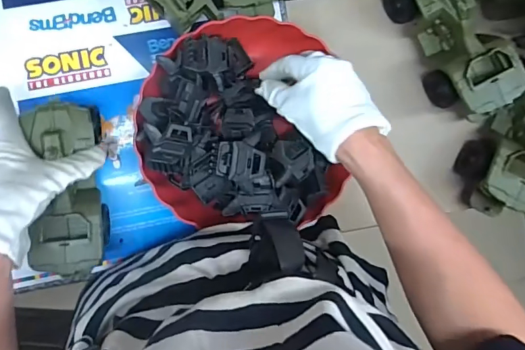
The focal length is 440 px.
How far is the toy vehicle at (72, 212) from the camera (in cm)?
48.0
